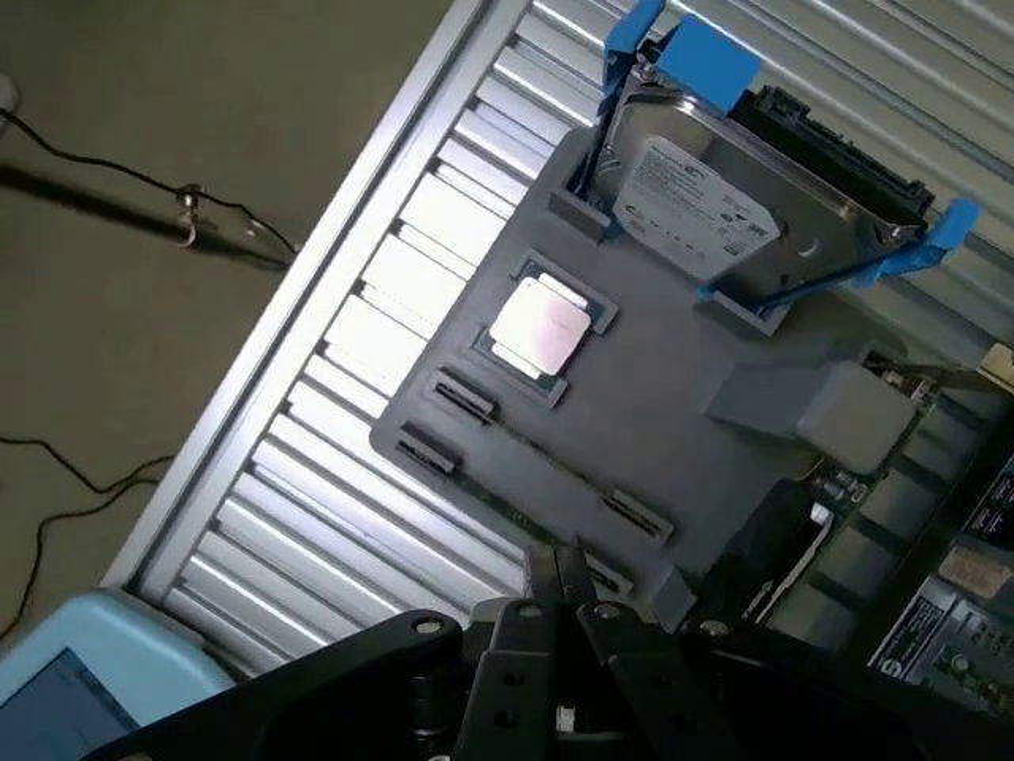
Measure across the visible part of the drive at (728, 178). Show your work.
Real size ≈ 9.7 cm
Endpoints: (619, 105), (859, 266)
Size in the image = √((859 - 619)² + (266 - 105)²) = 289 px
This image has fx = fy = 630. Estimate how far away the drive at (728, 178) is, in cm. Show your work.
Distance from the camera = focal length × real size / size in the image = 630 × 9.7 / 289 = 21.1 cm
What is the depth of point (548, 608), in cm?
11.4
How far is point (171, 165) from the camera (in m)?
1.224
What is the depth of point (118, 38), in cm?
122.9
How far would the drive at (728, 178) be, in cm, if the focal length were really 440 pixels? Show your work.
Distance from the camera = focal length × real size / size in the image = 440 × 9.7 / 289 = 14.8 cm
